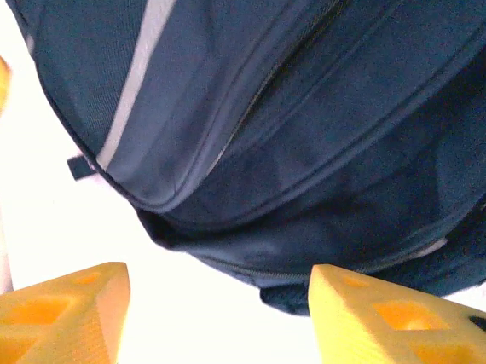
For the zipper seen at 332,9 to be centred across the width of the image, it must move to the left.
In image terms, the vertical direction the bag seen at 283,110 must move to reach the zipper seen at 332,9 is up.
To line up with the gripper, the bag seen at 283,110 must be moved to the left in this image.
